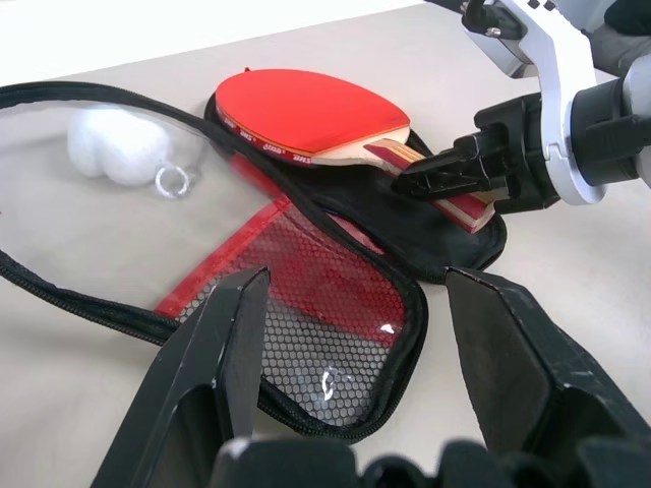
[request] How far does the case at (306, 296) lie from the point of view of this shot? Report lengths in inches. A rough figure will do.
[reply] 9in
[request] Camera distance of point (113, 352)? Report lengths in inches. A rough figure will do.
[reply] 7in
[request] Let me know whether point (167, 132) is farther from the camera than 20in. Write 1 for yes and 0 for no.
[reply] 0
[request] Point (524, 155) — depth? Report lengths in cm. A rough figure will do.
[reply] 20cm
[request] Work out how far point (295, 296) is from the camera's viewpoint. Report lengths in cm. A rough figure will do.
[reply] 22cm
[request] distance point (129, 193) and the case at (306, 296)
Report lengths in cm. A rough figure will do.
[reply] 14cm
